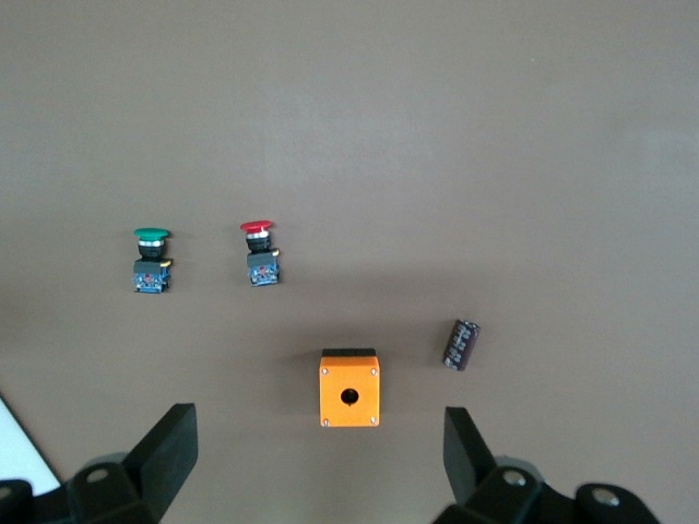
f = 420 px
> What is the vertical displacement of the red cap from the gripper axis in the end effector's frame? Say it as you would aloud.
up: six centimetres
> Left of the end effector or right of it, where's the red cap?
left
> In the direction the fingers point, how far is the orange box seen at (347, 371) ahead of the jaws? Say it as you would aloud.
thirty-three centimetres
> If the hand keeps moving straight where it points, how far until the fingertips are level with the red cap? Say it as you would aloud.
thirty-five centimetres
